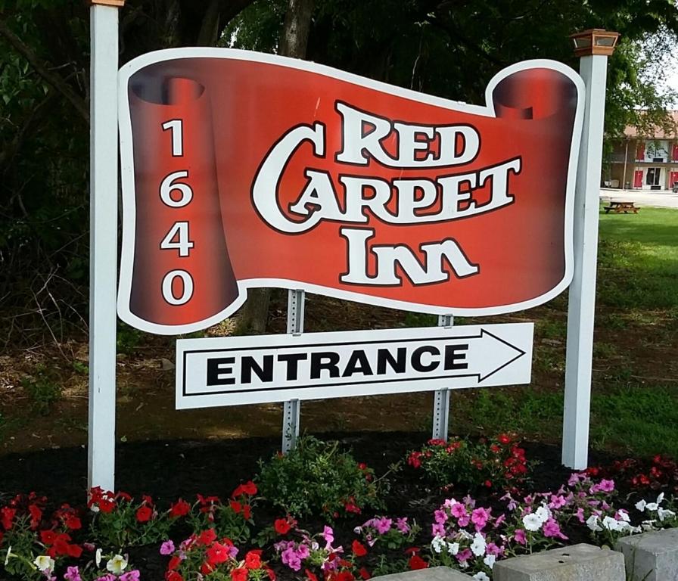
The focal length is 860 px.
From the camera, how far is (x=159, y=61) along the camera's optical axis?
3664 millimetres

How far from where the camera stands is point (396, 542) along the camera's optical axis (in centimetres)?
337

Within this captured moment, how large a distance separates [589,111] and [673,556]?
234cm

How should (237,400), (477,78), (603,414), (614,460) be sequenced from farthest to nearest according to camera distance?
(477,78) > (603,414) > (614,460) > (237,400)

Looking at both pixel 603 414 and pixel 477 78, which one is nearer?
pixel 603 414

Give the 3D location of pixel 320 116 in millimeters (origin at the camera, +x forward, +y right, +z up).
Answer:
(4043, -87, 818)

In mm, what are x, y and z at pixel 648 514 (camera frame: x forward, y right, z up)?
(3816, 1368, -990)

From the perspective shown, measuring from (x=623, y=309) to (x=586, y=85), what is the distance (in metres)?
6.51

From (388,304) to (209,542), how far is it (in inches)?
66.2

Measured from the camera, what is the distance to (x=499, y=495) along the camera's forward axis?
4.01 metres

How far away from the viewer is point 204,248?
385 centimetres

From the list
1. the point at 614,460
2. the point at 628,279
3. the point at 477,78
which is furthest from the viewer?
the point at 628,279

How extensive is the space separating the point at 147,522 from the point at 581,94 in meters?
2.98

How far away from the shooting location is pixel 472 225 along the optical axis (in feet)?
14.4

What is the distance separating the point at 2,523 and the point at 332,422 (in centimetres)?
306

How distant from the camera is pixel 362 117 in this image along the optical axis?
4.12 metres

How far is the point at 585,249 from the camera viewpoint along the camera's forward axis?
4520 millimetres

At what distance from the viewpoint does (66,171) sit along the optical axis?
27.0 feet

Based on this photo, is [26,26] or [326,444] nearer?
[326,444]

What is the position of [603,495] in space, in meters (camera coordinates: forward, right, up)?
(3.97, 1.22, -0.95)

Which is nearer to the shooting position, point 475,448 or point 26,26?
point 475,448

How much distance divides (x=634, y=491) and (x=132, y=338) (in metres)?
4.57

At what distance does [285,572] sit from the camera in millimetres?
3080
